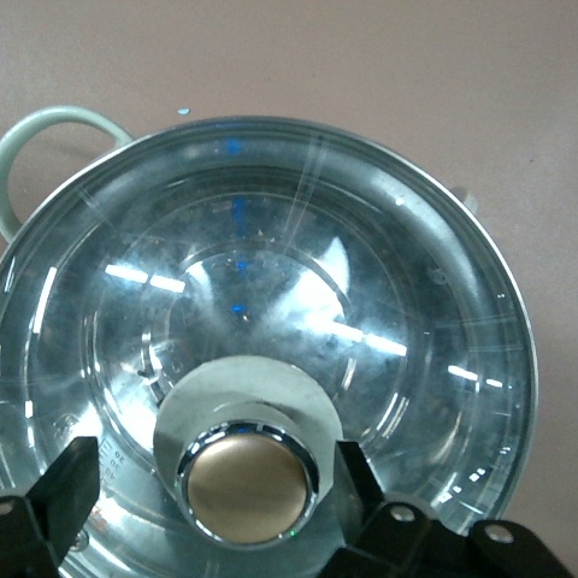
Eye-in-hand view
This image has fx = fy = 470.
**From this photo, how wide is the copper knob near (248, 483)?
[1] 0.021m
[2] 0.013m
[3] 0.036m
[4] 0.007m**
3

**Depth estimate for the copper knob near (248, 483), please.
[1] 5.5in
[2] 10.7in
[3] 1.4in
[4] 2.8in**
1

